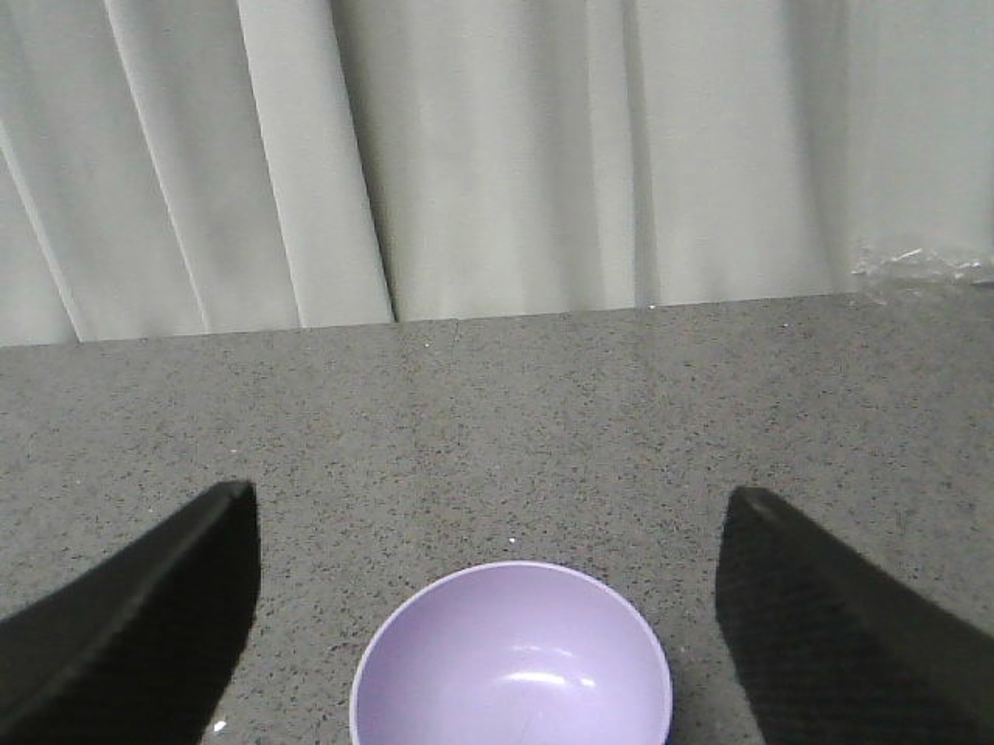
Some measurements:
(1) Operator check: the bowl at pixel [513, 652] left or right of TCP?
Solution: Right, that's it.
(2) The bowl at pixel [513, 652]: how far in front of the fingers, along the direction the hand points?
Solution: Around 19.9 centimeters forward.
